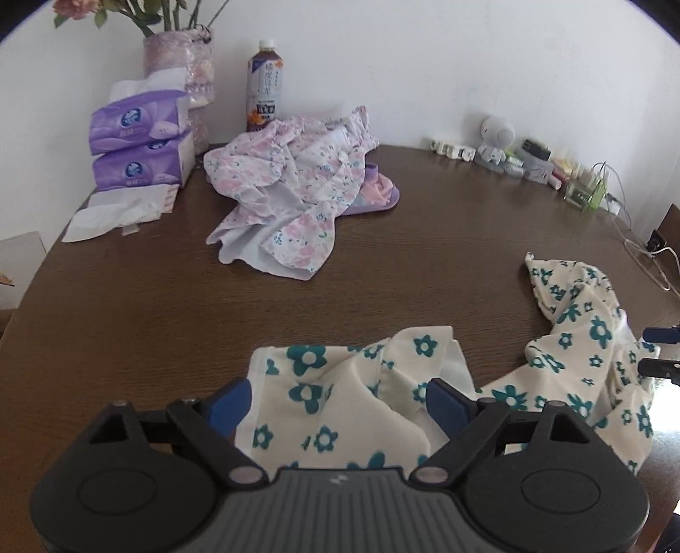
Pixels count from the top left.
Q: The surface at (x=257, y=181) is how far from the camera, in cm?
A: 36.3 centimetres.
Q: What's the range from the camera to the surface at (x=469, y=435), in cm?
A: 7.4 centimetres.
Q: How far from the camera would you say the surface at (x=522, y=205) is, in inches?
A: 20.4 inches.
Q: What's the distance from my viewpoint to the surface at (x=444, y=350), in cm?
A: 19.1 centimetres.
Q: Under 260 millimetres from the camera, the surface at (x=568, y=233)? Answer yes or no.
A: No.
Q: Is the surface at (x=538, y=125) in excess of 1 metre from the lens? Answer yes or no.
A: No.
